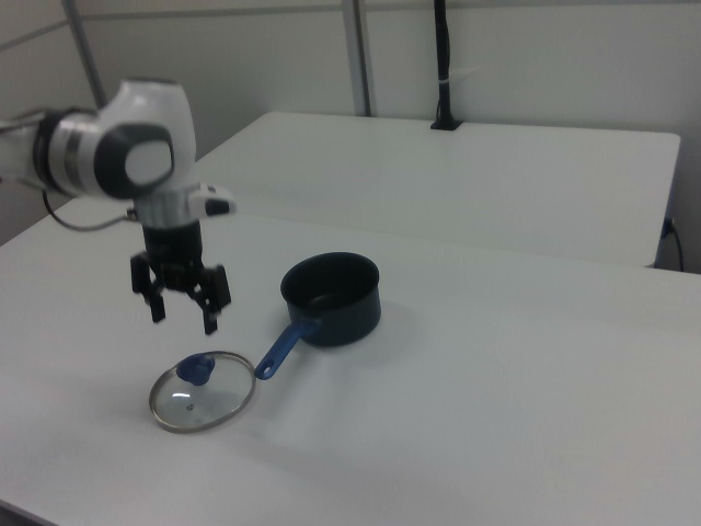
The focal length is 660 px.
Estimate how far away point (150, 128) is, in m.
0.777
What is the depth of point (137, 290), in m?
0.960
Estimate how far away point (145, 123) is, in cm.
77.8
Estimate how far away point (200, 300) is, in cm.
91.7
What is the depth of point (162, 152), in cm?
78.6
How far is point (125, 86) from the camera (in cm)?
79.9
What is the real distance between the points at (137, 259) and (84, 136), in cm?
24.0
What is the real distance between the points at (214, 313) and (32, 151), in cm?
31.4
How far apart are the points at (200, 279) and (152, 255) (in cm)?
7.9
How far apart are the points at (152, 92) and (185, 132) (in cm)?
6.4
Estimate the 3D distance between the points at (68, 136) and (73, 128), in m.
0.011
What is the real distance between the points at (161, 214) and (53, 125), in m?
0.163
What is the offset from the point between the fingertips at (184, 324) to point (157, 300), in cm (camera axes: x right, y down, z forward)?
-4.0, -3.5, 0.2
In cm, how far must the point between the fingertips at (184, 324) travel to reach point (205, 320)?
5.4
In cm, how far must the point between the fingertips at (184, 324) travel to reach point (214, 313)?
6.1
